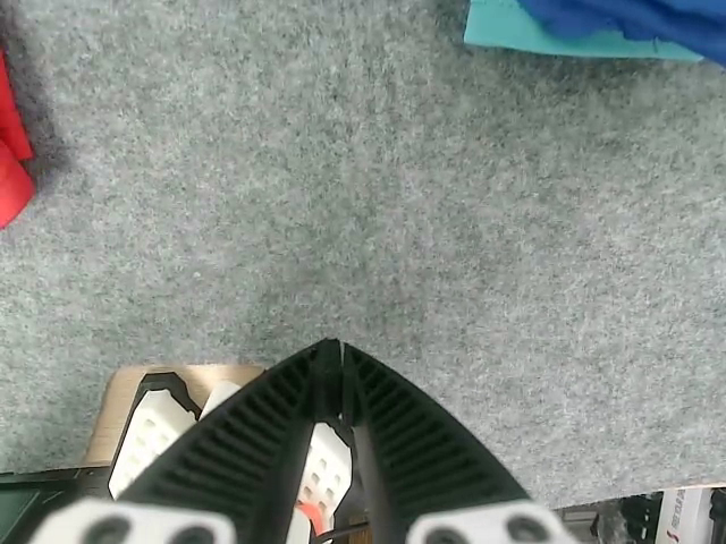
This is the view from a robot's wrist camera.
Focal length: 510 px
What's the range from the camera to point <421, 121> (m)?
0.185 meters.
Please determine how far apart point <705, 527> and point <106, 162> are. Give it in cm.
131.8 centimeters.
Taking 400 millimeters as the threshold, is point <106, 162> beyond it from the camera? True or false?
False.
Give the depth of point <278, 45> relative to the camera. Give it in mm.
176 millimeters.
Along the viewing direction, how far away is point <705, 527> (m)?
1.069 meters.
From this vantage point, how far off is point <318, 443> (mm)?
226 millimeters.
